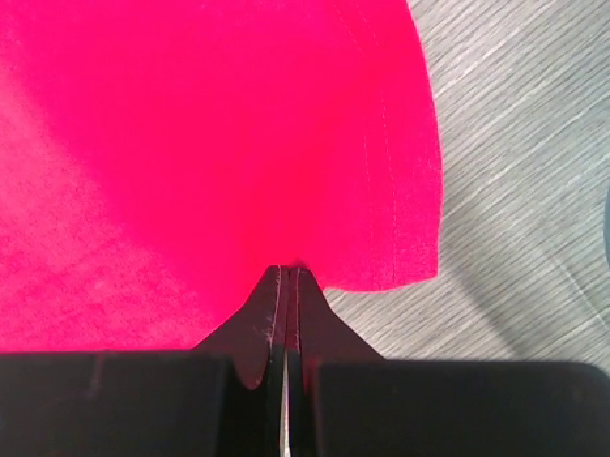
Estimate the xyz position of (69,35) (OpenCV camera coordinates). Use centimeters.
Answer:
(-7.5, -6.2, 16.1)

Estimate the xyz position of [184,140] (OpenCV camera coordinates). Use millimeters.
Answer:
(-40, -30, 171)

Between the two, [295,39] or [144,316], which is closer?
[295,39]

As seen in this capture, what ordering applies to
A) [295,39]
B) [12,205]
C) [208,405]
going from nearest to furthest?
1. [208,405]
2. [295,39]
3. [12,205]

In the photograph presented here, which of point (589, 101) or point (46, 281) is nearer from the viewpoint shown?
point (589, 101)

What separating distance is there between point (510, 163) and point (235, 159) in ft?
0.307

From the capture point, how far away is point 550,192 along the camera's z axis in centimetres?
17.8

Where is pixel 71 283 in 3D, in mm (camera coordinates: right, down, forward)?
(-88, 21, 190)

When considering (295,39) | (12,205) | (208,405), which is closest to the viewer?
(208,405)

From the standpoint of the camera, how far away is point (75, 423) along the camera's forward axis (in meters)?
0.032

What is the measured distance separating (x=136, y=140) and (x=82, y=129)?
0.73 inches

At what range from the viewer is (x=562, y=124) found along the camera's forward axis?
0.170 metres

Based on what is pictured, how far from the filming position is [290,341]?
0.091 m

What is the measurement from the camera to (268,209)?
7.04 inches

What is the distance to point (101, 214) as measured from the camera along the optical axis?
7.13 inches

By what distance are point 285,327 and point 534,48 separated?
127 mm

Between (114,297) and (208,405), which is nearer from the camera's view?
(208,405)

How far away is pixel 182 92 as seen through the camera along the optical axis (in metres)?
0.166

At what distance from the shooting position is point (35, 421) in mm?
32

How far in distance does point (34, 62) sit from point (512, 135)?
0.160 m

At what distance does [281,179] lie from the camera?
175 mm

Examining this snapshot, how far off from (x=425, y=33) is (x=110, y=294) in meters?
0.145
